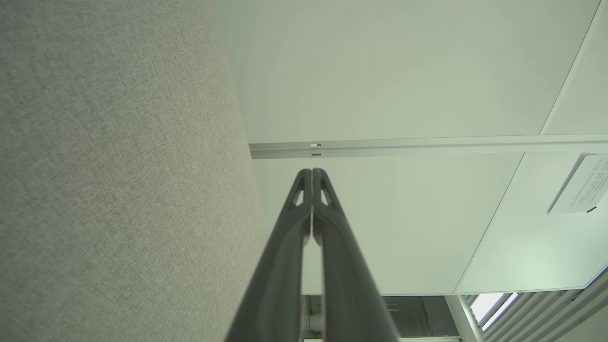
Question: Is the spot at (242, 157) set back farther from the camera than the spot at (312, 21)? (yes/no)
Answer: no

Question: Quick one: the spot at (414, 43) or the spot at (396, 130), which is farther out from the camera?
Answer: Farther: the spot at (396, 130)

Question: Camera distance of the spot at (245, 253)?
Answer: Close to 15.6 inches.

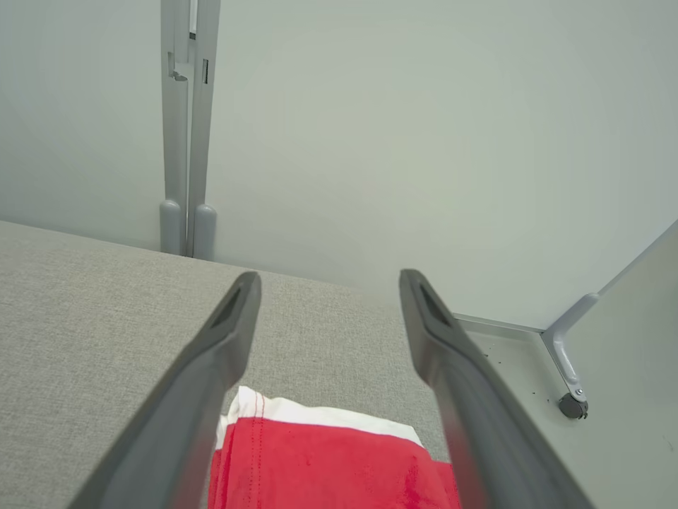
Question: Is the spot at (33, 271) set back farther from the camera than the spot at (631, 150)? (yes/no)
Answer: no

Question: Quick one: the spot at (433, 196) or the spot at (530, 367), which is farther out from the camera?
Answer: Farther: the spot at (530, 367)

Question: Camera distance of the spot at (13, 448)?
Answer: Close to 8.2 inches.

